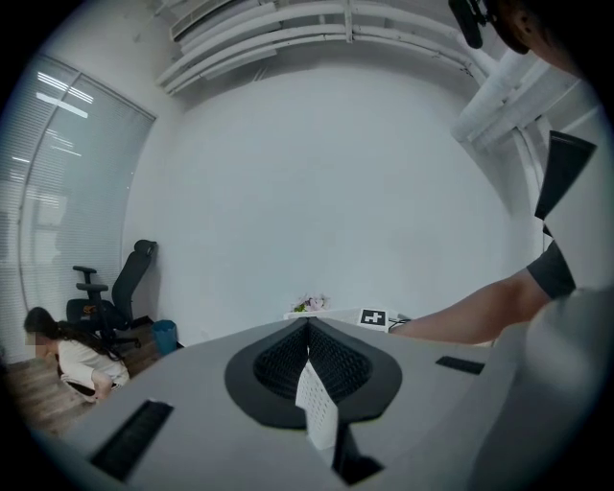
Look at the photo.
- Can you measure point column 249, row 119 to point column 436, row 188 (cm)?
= 125.3
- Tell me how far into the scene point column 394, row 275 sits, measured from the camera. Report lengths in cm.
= 63.2
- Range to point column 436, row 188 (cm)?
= 60.2
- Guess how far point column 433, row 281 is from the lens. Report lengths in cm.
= 59.3
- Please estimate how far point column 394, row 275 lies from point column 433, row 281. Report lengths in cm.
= 22.7
